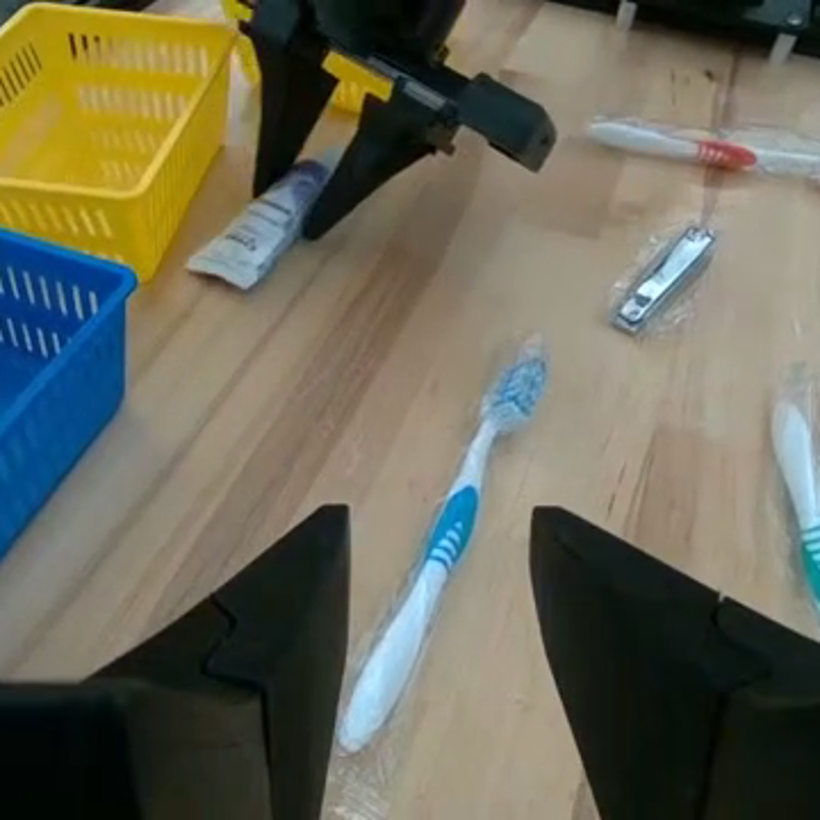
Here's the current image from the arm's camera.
Looking at a transparency of this image from the side where it reads correctly, is the white toothpaste tube to the right or left? -> left
If the gripper swept sideways toward the white toothpaste tube, which of its sides, right or left, would the gripper reach first, as seen from the camera? -> right
